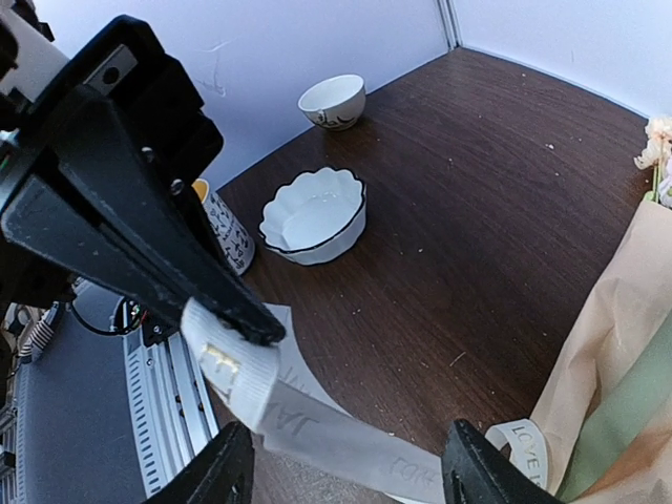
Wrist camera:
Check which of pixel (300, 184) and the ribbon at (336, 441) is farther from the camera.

Pixel (300, 184)

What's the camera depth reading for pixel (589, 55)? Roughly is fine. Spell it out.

Forty-two centimetres

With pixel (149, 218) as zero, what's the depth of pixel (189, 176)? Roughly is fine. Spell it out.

Six centimetres

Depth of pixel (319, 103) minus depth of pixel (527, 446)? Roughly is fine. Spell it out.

Forty-one centimetres

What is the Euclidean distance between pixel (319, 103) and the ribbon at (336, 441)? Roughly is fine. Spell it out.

Sixty centimetres

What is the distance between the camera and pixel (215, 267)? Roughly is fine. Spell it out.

Eight centimetres

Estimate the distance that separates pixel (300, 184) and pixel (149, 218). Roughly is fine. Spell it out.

Forty-one centimetres

